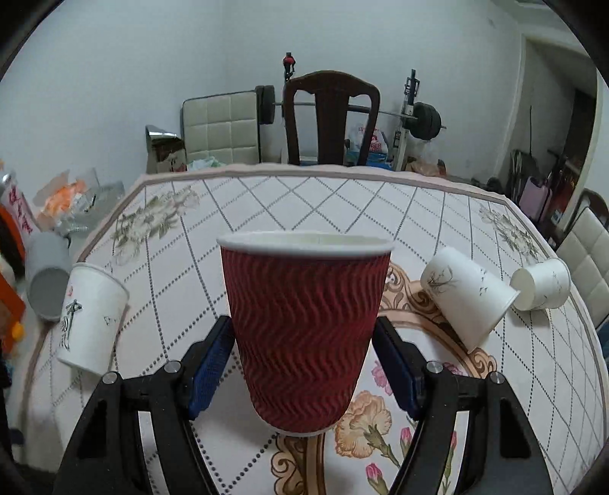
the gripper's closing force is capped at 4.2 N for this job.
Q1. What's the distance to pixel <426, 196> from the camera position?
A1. 36.1 centimeters

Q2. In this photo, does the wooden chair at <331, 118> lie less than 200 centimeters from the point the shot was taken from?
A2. yes

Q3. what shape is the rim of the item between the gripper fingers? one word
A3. round

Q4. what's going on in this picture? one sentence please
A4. a black two-fingered gripper is positioned around a red paper cup on a patterned tablecloth, with a few white paper cups nearby and chairs and a barbell in the background.

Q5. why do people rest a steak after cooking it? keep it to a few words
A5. so it keeps its juices

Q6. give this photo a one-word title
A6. grasping

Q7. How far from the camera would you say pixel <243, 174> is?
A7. 38.5 centimeters

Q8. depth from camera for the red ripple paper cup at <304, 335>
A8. 8.0 centimeters

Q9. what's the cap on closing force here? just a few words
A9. 4.2 N

